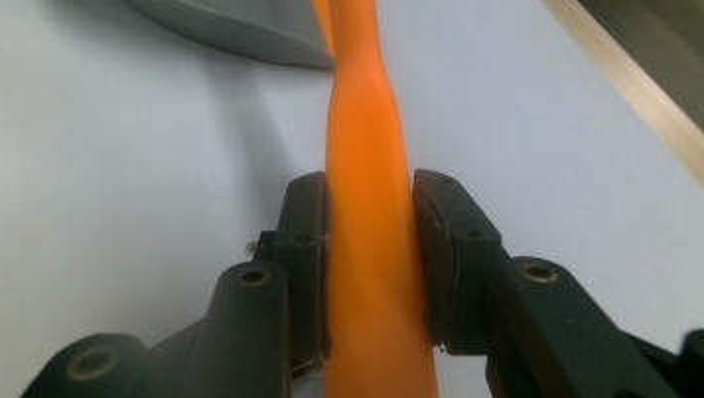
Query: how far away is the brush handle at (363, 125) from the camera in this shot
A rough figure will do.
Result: 4 inches
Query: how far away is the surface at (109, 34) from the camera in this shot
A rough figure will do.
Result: 8 inches
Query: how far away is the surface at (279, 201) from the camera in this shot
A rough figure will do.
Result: 7 inches
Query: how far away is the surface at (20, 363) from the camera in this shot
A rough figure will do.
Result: 5 inches
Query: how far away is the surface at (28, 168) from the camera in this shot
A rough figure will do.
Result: 6 inches
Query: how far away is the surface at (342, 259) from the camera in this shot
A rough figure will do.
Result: 3 inches
